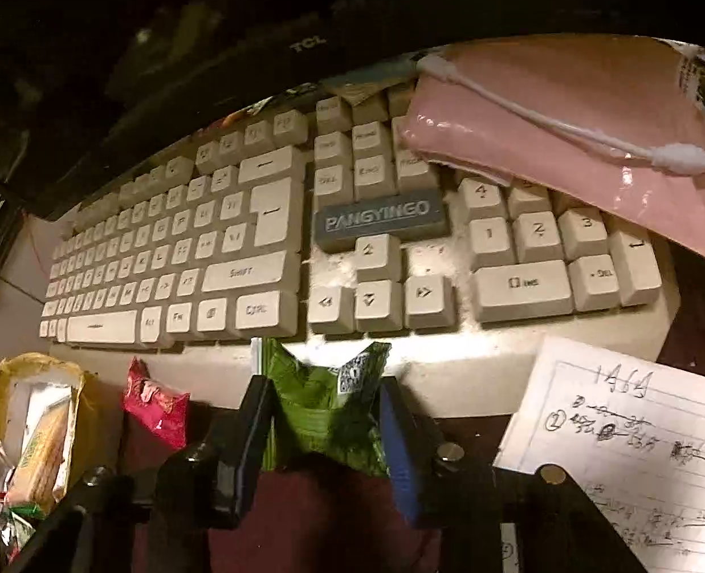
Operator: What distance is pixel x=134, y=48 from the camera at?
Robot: ~0.135 m
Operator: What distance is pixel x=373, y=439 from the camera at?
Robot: ~0.111 m
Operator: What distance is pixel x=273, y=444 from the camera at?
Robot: ~0.112 m
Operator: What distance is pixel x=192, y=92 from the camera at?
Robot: ~0.172 m
